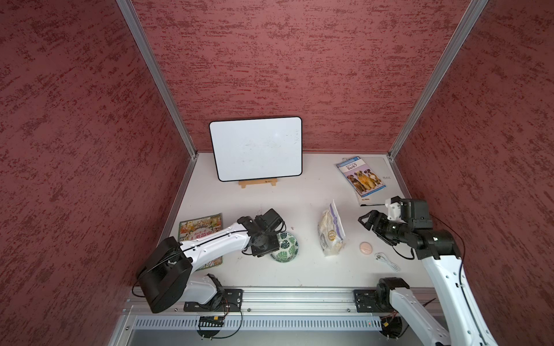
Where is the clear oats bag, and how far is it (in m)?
(332, 235), 0.767 m
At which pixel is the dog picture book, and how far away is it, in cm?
(366, 183), 106.4 cm
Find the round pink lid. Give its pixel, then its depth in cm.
(366, 247), 87.1 cm
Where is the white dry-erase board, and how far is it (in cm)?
(248, 149), 97.5 cm
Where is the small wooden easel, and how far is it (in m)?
(273, 181), 1.069 m
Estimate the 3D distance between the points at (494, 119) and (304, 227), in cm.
76.9
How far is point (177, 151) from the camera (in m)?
1.103
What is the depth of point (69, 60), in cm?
54.5
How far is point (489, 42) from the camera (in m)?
0.692
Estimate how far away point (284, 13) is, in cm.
73.8
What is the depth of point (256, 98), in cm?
100.0
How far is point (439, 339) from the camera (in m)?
0.470
